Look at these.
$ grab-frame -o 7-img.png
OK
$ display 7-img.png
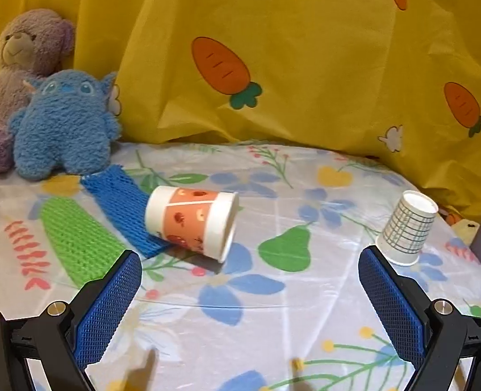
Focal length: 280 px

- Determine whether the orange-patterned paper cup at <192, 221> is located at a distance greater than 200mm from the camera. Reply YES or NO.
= YES.
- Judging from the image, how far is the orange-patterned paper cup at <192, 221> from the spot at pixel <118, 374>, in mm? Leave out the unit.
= 146
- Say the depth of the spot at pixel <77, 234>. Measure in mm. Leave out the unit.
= 231
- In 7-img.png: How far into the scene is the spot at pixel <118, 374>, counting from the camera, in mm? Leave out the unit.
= 151
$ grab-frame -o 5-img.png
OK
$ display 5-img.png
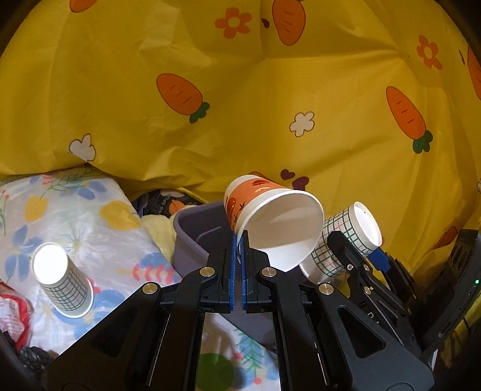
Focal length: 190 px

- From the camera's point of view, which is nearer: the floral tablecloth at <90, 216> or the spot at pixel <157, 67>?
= floral tablecloth at <90, 216>
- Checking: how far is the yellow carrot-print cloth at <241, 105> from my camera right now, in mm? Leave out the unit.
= 461
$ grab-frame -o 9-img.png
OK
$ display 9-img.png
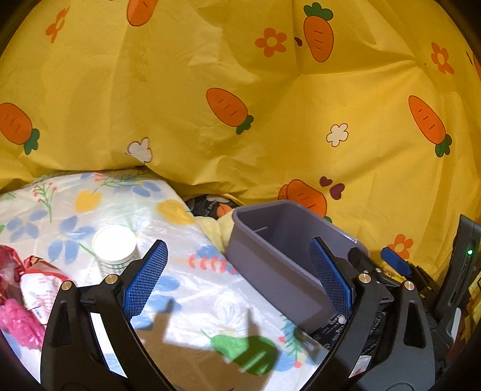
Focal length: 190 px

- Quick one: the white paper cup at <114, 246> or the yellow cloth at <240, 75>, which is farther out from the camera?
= yellow cloth
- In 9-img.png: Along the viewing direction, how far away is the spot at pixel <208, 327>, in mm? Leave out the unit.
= 174
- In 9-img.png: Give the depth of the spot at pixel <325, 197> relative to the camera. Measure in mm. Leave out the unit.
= 480
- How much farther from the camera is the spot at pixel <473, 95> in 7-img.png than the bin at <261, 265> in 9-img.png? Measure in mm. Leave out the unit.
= 191
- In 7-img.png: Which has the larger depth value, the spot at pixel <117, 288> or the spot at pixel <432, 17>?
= spot at pixel <432, 17>
